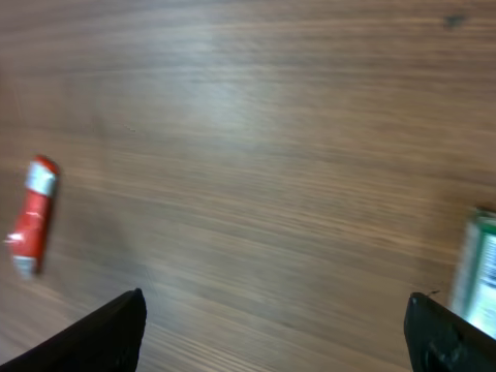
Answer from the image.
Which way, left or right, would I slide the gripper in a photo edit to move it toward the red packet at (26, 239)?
Left.

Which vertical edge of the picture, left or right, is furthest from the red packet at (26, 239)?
Right.

